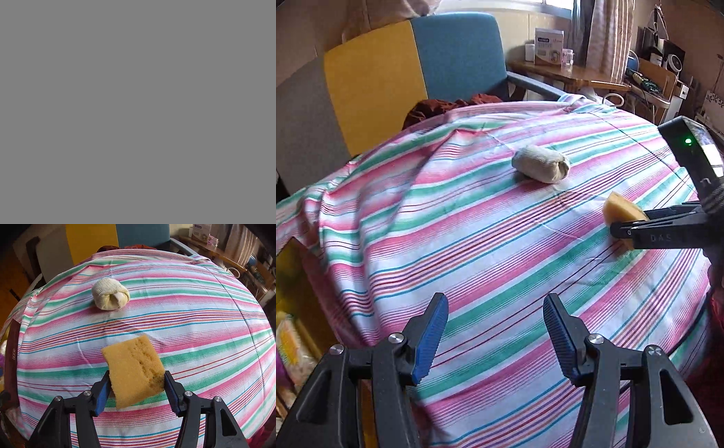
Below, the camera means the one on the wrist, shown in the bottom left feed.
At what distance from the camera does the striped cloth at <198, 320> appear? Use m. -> 0.16 m
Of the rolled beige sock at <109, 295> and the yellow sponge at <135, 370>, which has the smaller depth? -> The yellow sponge
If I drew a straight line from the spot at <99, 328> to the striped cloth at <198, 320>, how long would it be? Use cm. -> 17 cm
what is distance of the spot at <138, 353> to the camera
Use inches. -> 4 in
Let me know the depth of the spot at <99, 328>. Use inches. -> 7 in
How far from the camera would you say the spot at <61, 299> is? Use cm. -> 20 cm
